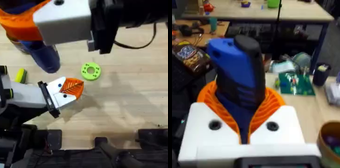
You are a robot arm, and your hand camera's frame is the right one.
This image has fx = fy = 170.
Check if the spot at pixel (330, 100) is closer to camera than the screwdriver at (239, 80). no
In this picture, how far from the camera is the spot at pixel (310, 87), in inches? 34.3 inches
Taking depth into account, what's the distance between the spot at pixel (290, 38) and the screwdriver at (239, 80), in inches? 96.4 inches
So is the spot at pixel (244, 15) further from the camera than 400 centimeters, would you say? no
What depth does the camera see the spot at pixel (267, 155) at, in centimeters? 11.2 centimeters
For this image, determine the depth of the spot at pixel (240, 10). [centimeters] 235.0 centimeters
